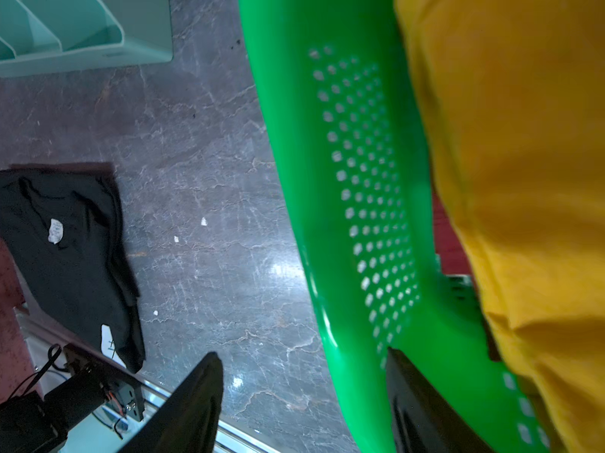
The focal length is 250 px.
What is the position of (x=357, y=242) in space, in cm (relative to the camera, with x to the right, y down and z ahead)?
(2.4, 0.7, 11.2)

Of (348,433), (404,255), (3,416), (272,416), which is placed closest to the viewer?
(404,255)

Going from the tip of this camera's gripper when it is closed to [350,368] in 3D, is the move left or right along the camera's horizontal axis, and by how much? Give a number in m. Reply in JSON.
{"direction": "right", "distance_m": 0.021}

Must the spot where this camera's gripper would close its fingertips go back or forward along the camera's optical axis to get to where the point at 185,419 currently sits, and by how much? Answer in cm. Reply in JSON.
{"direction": "back", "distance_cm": 2.9}

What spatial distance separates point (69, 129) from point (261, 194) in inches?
11.47

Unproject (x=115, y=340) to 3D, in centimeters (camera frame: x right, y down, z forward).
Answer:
(-25.2, 14.3, 34.1)

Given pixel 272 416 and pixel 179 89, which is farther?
pixel 272 416

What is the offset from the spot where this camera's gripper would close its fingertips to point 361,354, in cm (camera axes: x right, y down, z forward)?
(2.5, 0.1, 1.2)

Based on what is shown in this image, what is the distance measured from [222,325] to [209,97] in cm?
21.7

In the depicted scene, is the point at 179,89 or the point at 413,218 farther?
the point at 179,89

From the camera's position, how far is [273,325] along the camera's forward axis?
251 mm

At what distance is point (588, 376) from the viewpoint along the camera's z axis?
113 millimetres

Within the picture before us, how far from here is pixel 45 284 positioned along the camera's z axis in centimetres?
40.4

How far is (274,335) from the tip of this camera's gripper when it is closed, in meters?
0.168

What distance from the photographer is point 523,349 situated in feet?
0.416

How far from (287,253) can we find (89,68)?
0.914ft

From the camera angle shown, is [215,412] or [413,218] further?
[413,218]

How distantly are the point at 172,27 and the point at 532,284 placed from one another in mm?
306

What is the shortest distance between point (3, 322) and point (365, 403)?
2.611 feet

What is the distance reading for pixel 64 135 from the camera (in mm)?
325

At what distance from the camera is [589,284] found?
0.369 feet

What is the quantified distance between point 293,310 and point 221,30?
0.229 m

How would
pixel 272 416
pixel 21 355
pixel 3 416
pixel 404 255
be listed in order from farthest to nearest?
pixel 21 355
pixel 3 416
pixel 272 416
pixel 404 255

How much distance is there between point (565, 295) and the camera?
11.7cm

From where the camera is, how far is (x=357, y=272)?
11.0cm

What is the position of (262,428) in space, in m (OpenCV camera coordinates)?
(-0.046, 0.218, 0.296)

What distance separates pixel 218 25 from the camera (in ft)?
0.654
